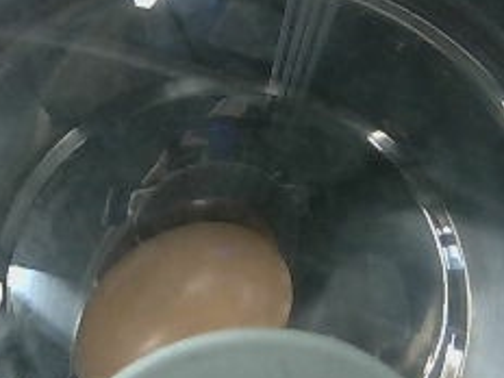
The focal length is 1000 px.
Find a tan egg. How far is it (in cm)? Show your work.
Location: (205, 276)
Endpoints: (79, 327), (283, 258)
Apparent size = sqrt((283 - 79)^2 + (327 - 258)^2) = 215 px
True size ≈ 5.6 cm
Distance = focal length * true size / apparent size = 1000 * 5.6 / 215 = 26.0 cm
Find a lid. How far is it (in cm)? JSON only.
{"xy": [355, 31], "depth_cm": 23.0}
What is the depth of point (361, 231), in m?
0.266
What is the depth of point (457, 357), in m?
0.269
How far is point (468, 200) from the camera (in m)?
0.255
